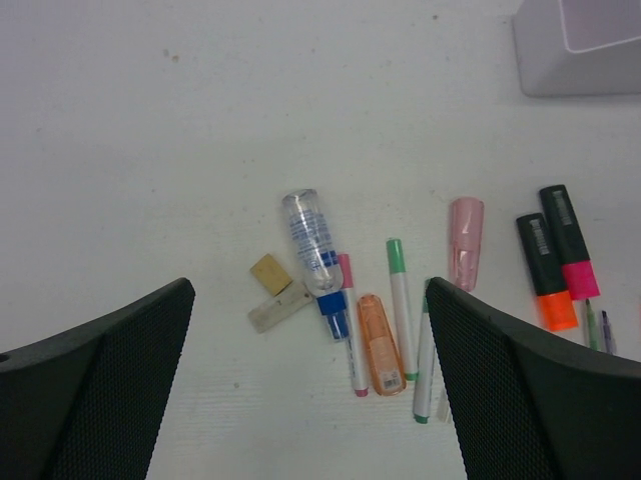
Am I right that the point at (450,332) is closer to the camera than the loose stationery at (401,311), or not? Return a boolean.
true
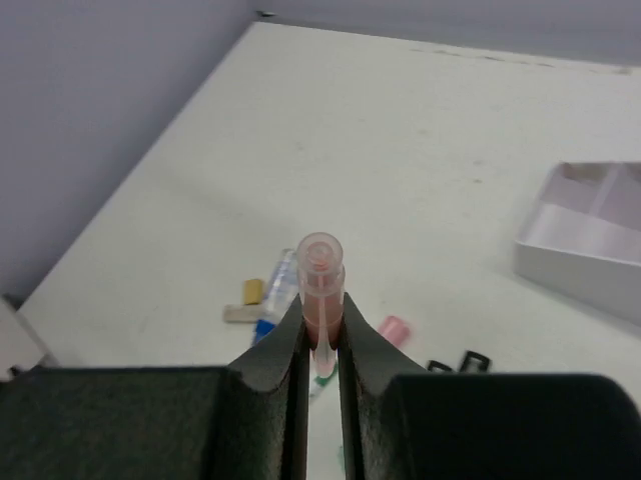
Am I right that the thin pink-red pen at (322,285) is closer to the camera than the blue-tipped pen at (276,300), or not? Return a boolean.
true
